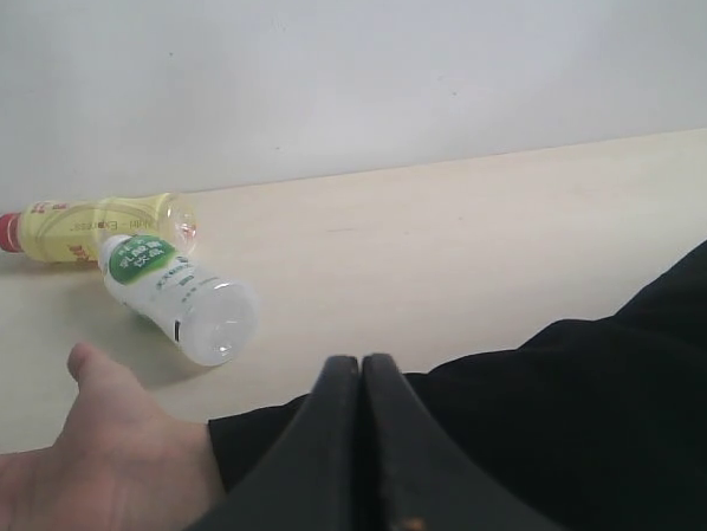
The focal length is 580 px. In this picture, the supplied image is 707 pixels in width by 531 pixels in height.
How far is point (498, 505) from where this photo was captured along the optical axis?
0.069m

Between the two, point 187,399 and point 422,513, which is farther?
point 187,399

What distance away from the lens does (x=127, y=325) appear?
491 mm

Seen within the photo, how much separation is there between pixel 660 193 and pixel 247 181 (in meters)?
0.449

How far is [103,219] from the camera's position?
523mm

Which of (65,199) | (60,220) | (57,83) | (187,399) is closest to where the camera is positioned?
(187,399)

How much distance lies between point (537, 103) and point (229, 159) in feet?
1.179

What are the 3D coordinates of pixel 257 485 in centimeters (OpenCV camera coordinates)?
(-1.2, 2.7, 7.3)

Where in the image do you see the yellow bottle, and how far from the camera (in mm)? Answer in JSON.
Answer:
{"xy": [96, 228], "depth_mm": 522}

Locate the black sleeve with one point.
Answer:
(568, 425)

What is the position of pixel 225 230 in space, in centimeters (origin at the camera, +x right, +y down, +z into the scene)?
(-13.6, -3.8, 61.5)

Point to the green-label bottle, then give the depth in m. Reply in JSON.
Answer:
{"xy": [179, 296], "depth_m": 0.392}

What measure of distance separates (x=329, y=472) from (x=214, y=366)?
37.4 centimetres

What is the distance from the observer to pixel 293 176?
70.4 cm

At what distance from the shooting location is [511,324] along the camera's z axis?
0.430 meters

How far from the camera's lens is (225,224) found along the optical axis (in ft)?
2.060

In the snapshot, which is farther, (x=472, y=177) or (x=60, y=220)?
(x=472, y=177)

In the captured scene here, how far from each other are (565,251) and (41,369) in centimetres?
43.2

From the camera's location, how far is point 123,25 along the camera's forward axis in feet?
1.937

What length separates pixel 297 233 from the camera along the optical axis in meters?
0.591
